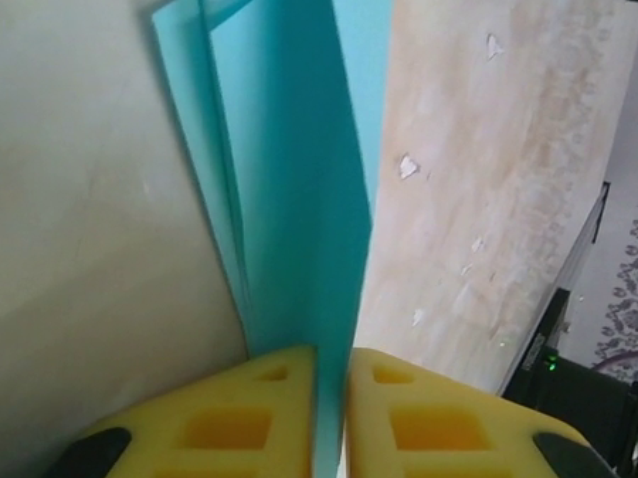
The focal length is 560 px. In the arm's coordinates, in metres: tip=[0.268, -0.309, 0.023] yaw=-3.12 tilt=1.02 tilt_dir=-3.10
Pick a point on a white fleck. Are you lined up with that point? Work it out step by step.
White fleck: at (409, 168)
Where the gripper would land if it went straight down: (330, 375)
Gap right in the image ≈ 0.046 m
Gap up in the image ≈ 0.018 m
Image right, in the arm's axes = (cos(yaw), sin(yaw)) = (cos(-3.12), sin(-3.12)) = (-1.000, -0.022)
Image up, in the arm's axes = (-sin(yaw), cos(yaw)) = (0.022, -1.000)
Move = gap right × image right + gap up × image up = 0.046 × (-1.000, -0.022) + 0.018 × (0.022, -1.000) = (-0.046, -0.019) m
New position = tip + move = (0.268, -0.309) + (-0.046, -0.019) = (0.222, -0.328) m
Distance to move = √((-0.046)² + (-0.019)²) = 0.050 m
Lined up (within 0.02 m)? 0.050 ≥ 0.02, so no
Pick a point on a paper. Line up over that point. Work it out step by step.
Paper: at (272, 40)
Where the gripper would land if it went straight down: (330, 375)
Gap right in the image ≈ -0.003 m
Gap up in the image ≈ 0.056 m
Image right, in the arm's axes = (cos(yaw), sin(yaw)) = (cos(-3.12), sin(-3.12)) = (-1.000, -0.022)
Image up, in the arm's axes = (-sin(yaw), cos(yaw)) = (0.022, -1.000)
Move = gap right × image right + gap up × image up = -0.003 × (-1.000, -0.022) + 0.056 × (0.022, -1.000) = (0.004, -0.056) m
New position = tip + move = (0.268, -0.309) + (0.004, -0.056) = (0.272, -0.365) m
Distance to move = √(0.004² + (-0.056)²) = 0.056 m
Lined up before the move (within 0.02 m)? 0.056 ≥ 0.02, so no
